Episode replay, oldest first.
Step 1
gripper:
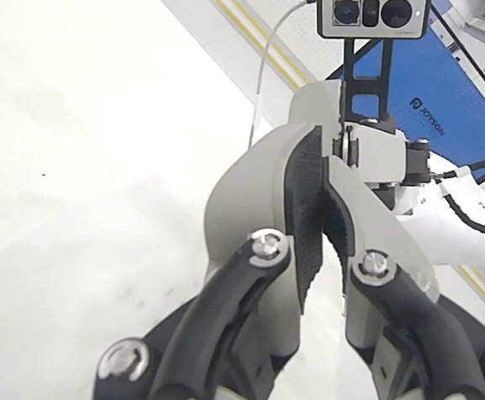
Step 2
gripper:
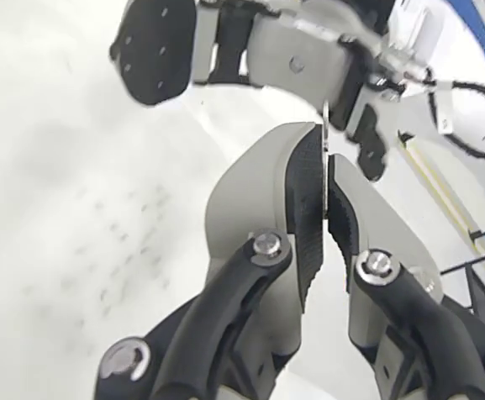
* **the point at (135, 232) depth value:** 0.31 m.
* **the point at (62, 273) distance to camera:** 0.27 m.
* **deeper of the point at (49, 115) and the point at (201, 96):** The point at (201, 96).
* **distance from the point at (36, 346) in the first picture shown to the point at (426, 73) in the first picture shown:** 3.30 m.
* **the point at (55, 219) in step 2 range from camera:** 0.28 m.
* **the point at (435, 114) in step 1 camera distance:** 3.11 m.
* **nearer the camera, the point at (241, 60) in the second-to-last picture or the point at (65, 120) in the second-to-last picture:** The point at (65, 120) in the second-to-last picture.
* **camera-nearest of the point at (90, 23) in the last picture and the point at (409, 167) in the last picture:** The point at (90, 23) in the last picture.
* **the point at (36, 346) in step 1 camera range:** 0.26 m.
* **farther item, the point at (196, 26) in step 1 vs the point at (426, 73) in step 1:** The point at (426, 73) in step 1.
